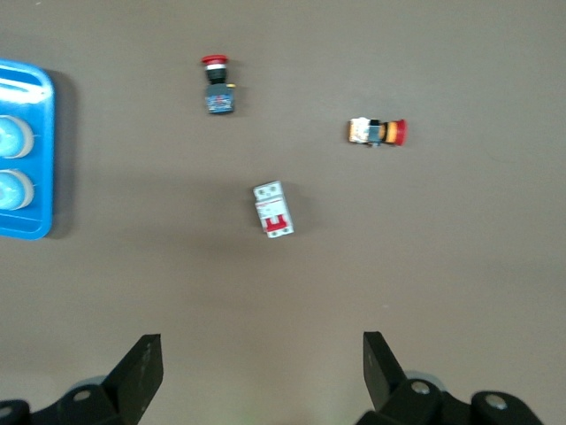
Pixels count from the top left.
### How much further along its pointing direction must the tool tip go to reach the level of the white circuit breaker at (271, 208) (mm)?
317 mm

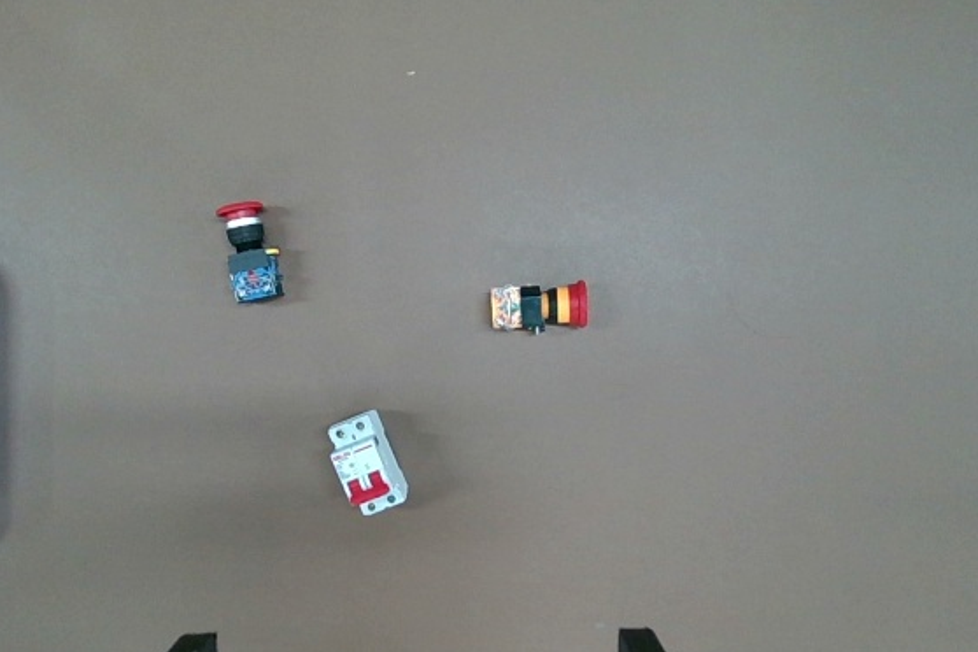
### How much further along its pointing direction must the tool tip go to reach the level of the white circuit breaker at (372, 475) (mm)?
353 mm

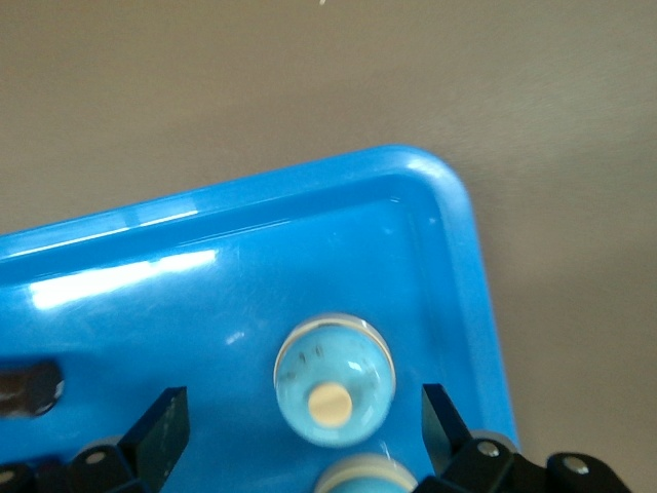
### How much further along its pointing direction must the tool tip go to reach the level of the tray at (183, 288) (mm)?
65 mm

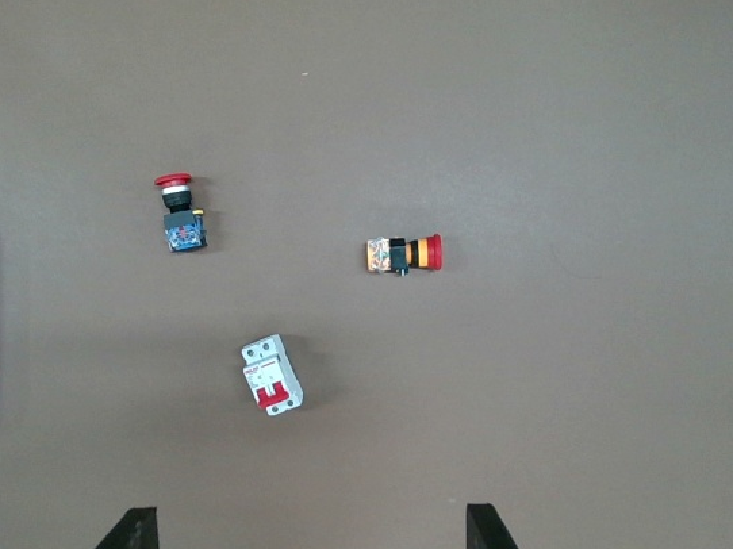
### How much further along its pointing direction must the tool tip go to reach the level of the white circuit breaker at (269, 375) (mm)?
354 mm

